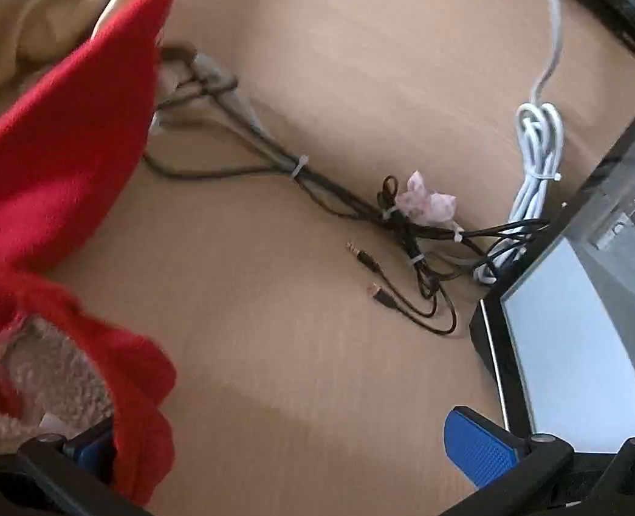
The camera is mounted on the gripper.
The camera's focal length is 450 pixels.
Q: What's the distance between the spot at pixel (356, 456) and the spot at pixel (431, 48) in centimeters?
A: 30.8
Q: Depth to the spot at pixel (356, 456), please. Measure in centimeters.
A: 24.8
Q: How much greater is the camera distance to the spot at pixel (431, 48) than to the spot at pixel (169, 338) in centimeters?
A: 8.8
